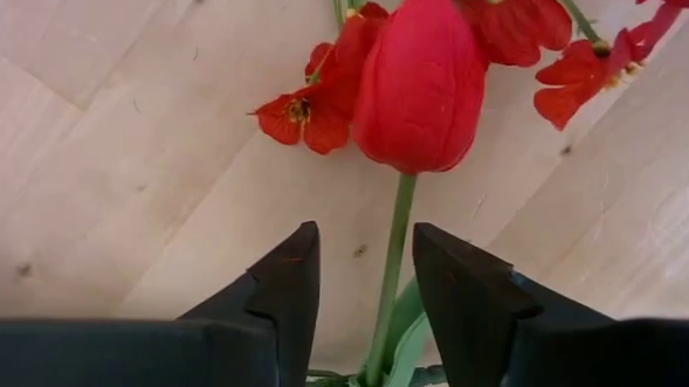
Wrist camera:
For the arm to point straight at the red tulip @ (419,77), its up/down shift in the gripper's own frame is 5 centimetres up.
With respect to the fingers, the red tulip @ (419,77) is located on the right.
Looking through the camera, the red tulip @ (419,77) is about 9 centimetres away.
